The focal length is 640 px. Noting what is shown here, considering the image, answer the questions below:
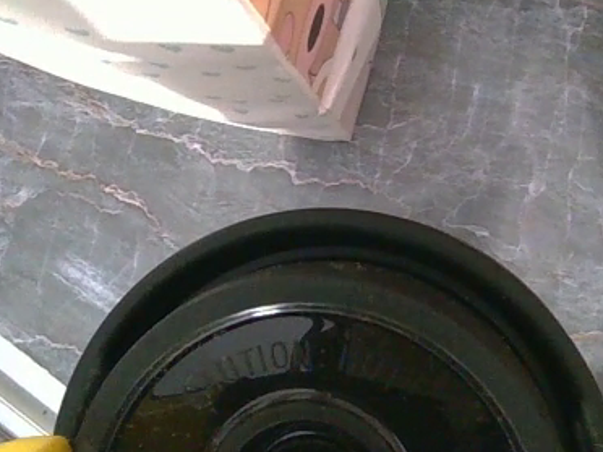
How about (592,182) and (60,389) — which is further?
(60,389)

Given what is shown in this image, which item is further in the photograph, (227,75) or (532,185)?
(532,185)

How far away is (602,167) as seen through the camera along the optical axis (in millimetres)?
191

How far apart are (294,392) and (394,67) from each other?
0.147 meters

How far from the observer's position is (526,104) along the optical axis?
0.196m

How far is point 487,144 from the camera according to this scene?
198 mm

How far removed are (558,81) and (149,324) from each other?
15.2 cm

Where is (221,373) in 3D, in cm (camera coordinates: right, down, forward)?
(-1.0, 1.9, 8.5)

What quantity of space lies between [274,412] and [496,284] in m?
0.037

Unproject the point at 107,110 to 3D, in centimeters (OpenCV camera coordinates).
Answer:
(-6.7, -4.0, 22.6)

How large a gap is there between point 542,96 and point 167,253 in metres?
0.134

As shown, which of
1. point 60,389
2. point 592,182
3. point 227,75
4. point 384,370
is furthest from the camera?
point 60,389

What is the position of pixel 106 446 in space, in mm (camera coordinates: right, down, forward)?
(-26, 30, 87)

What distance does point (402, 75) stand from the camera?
20.4cm

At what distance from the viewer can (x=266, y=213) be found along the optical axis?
0.214 meters

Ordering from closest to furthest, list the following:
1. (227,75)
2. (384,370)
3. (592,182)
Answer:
(384,370)
(227,75)
(592,182)

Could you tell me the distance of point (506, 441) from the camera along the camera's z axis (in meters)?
0.079

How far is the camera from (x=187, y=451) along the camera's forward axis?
0.086 meters

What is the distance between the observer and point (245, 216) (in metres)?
0.215

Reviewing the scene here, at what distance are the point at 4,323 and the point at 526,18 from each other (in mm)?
208

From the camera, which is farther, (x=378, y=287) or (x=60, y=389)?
(x=60, y=389)

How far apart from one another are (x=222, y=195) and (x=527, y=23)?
0.114 metres

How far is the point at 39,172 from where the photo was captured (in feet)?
0.759
